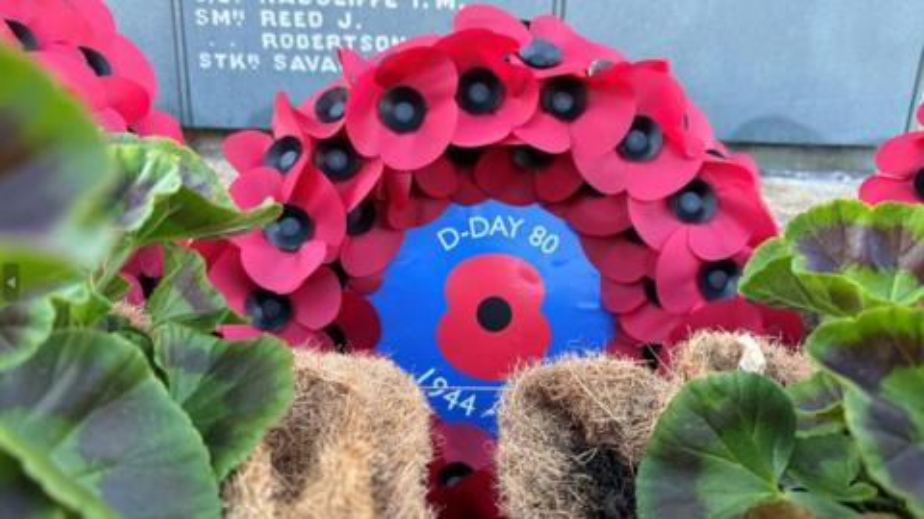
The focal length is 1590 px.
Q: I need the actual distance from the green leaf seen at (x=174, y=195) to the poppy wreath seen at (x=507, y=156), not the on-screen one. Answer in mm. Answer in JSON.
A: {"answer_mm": 386}
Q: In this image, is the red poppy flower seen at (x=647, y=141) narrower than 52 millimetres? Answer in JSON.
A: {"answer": false}
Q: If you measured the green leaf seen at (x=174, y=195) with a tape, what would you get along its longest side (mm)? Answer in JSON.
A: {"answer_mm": 82}
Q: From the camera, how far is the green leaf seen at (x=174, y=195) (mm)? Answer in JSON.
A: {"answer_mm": 763}
